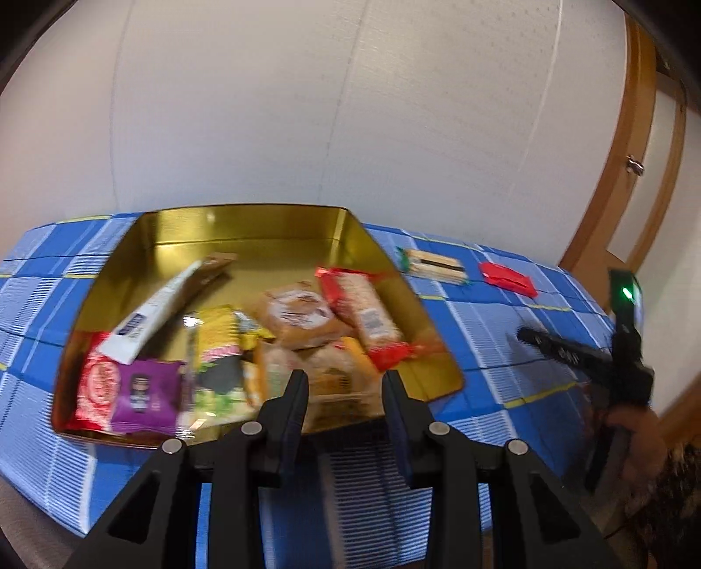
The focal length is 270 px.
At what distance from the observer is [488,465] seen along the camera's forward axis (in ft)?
0.203

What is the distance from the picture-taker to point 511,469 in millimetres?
54

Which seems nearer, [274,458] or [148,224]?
[274,458]

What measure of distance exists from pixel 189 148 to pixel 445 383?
0.467m

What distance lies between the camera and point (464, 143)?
0.394 metres

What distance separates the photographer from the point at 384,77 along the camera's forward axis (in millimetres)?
303

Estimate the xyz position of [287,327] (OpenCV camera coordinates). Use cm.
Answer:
(-4.3, 1.6, 19.8)

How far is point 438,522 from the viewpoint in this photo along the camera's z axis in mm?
44

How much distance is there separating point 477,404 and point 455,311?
0.130 meters

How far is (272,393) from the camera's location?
0.155 meters

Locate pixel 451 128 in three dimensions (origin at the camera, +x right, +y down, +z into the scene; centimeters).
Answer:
(18.6, -31.3, 37.2)

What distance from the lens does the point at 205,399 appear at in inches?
5.50

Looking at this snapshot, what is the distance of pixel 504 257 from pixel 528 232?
0.173m

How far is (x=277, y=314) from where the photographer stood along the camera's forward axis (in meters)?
0.208

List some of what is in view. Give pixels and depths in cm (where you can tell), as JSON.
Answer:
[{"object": "biscuit pack", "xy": [434, 265], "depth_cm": 35.1}, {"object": "red packet", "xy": [508, 278], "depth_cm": 39.4}, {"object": "gold-lined tin box", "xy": [246, 228], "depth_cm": 31.6}, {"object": "red-ended cracker pack", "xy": [364, 315], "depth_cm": 23.3}, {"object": "green light", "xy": [628, 293]}]

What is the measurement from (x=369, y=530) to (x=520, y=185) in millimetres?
651

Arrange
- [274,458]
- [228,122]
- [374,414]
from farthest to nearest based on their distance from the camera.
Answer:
[228,122] → [374,414] → [274,458]

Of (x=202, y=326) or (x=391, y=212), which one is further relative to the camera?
(x=391, y=212)
